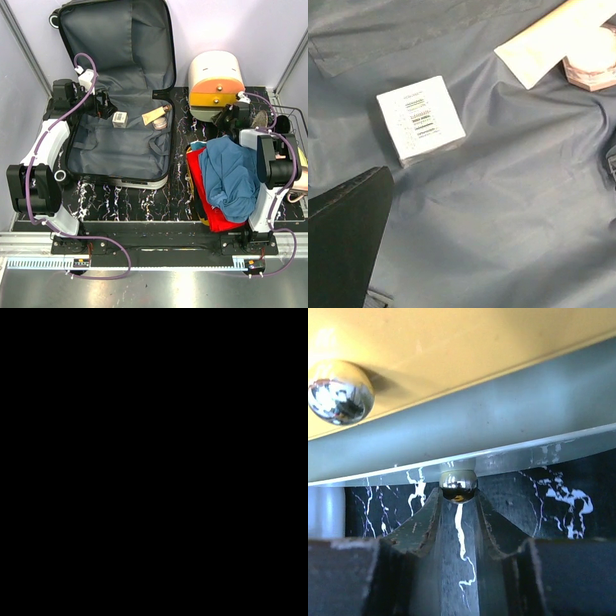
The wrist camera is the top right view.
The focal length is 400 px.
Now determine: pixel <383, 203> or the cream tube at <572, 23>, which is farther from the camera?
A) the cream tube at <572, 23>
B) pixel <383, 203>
A)

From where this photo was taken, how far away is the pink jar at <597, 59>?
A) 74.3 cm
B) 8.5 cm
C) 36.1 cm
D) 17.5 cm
C)

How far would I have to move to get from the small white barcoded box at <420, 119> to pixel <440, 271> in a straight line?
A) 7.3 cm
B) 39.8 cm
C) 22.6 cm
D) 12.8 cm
D)

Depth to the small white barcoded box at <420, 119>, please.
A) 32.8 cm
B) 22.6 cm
A)

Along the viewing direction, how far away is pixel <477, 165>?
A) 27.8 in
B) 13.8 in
B)

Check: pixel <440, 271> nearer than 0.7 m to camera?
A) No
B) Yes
B)

